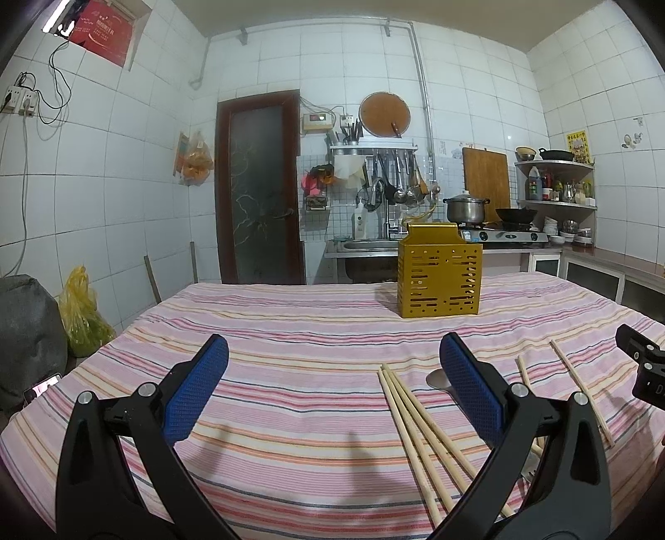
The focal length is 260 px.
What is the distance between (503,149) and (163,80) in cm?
261.4

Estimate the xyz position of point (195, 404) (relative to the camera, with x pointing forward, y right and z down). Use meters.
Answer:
(0.070, -0.047, 0.048)

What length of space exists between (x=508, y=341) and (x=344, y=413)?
0.878 ft

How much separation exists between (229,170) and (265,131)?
1.287 feet

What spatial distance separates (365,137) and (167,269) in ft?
5.283

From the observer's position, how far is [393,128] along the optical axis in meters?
1.588

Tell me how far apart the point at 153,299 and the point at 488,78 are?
3.076m

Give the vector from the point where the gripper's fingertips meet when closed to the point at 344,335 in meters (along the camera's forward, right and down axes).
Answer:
(0.250, 0.018, 0.072)

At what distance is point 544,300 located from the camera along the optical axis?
41.3cm

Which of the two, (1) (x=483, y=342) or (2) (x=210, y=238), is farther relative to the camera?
(2) (x=210, y=238)

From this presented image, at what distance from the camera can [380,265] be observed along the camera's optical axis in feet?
4.167

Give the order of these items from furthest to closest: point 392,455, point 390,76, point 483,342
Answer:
1. point 390,76
2. point 483,342
3. point 392,455

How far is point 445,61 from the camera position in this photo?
1.463 meters

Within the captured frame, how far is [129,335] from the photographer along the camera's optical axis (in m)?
0.320

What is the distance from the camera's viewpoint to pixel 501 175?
5.293ft

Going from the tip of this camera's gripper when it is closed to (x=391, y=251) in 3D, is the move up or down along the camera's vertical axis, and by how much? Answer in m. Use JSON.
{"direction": "up", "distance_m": 0.098}

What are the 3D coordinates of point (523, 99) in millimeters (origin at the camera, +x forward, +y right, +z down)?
(1486, 1756, -1528)

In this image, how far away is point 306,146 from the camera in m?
1.639

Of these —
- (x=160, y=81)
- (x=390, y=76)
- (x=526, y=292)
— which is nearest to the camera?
(x=526, y=292)

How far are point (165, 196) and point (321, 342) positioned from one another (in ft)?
5.357

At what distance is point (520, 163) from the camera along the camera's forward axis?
1557 millimetres

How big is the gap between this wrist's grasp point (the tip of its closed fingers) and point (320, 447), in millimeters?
123

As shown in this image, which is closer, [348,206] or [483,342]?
[483,342]

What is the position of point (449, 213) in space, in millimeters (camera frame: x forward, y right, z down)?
(1411, 700, -310)

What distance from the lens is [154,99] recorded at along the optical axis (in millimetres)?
1094

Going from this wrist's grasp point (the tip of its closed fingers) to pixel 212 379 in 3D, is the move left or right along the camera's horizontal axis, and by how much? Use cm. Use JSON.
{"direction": "left", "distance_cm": 4.7}
